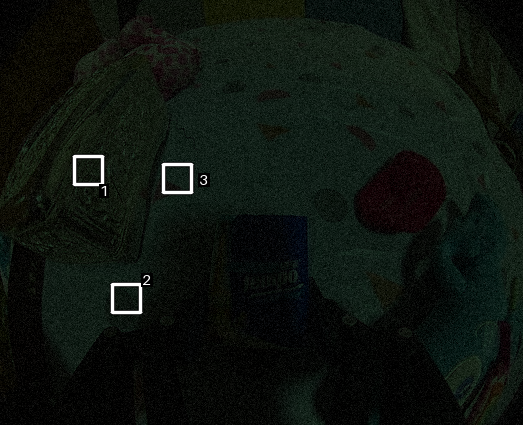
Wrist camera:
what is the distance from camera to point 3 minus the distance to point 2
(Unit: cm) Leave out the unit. 4.0
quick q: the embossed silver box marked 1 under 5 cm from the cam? No.
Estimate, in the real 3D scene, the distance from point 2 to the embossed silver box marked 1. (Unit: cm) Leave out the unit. 9.7
